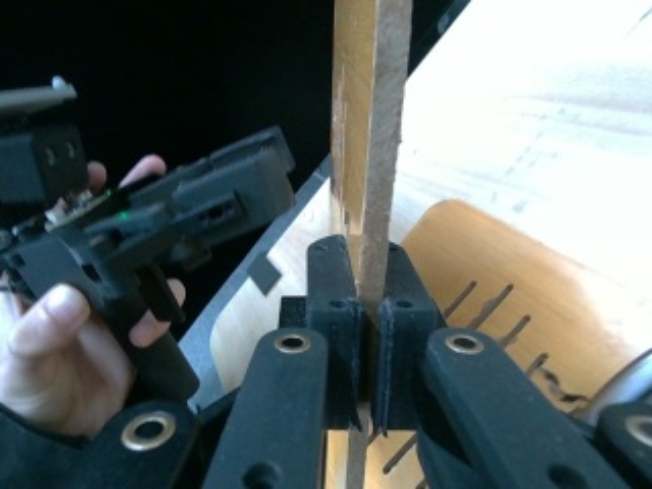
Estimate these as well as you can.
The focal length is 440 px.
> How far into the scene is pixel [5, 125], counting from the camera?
approx. 17.6 cm
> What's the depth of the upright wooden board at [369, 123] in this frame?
approx. 7.1 cm
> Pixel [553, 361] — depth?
approx. 15.4 cm
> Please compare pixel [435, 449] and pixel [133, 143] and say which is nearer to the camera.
pixel [435, 449]
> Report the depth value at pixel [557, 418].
approx. 5.8 cm
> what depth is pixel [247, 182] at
approx. 15.4 cm
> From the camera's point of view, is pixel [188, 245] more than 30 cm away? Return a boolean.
false
